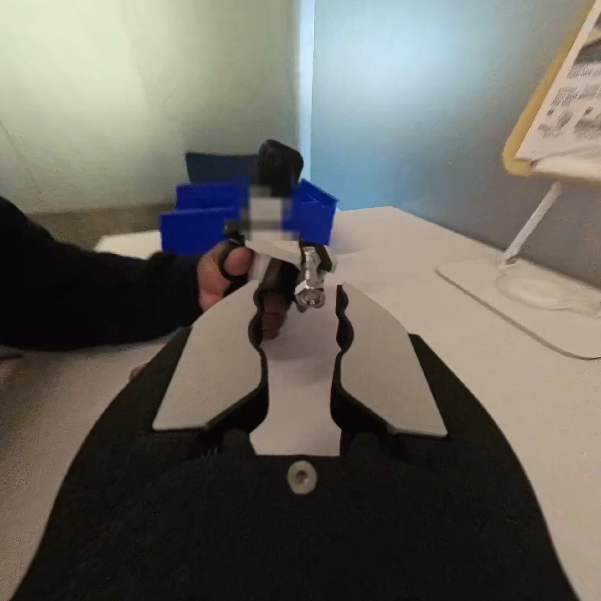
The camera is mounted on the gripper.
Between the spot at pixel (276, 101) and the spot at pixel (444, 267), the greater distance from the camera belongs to the spot at pixel (276, 101).
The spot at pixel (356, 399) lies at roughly 0.067m from the camera.
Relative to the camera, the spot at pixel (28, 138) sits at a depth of 0.915m.
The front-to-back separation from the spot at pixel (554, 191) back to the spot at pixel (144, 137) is 0.680m.
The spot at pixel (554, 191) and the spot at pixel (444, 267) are 0.168m apart.
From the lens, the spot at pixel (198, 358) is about 0.078m away.
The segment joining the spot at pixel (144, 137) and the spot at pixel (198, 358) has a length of 1.331m.
